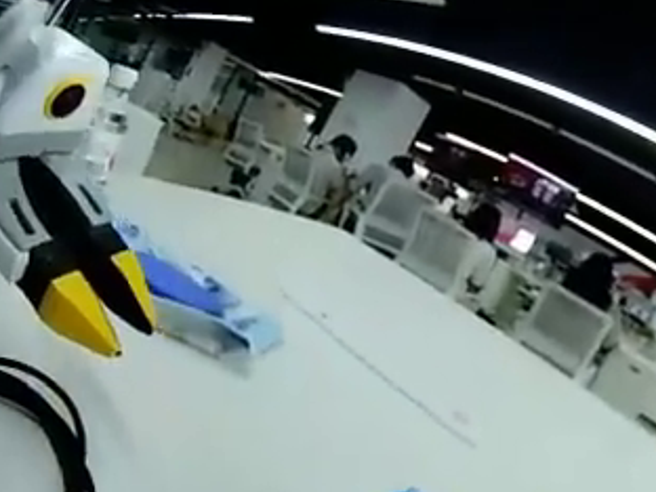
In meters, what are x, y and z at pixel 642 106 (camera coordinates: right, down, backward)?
(2.695, -1.401, -3.152)

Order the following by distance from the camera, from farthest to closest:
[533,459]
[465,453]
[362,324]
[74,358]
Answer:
[362,324]
[533,459]
[465,453]
[74,358]

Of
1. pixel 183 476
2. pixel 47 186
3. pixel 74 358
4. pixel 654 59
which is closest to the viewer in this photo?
pixel 183 476

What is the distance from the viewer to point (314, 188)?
3870 millimetres

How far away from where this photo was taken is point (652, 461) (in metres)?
0.534

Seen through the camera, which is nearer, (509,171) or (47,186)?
(47,186)

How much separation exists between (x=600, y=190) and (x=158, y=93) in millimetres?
4790

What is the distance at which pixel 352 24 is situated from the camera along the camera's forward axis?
15.873 ft

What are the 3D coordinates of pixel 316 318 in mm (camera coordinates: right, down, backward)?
(-14, 85, -525)

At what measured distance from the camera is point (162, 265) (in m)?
0.418

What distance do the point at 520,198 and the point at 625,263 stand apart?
226.7cm

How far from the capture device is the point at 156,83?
286.3 cm

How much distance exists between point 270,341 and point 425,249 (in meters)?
2.643

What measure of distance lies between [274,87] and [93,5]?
302.5 cm

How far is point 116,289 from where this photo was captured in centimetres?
23.3

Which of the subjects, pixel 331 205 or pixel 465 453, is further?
pixel 331 205

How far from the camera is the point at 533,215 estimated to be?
3.364 meters

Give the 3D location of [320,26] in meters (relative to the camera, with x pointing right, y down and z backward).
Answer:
(-0.186, -2.643, -4.913)

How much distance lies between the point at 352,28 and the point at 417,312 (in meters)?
4.834

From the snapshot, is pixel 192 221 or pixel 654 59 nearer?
pixel 192 221

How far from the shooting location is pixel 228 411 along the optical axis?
28.2 cm

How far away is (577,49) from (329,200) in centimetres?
252.5

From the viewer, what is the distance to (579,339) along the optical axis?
221.1 cm
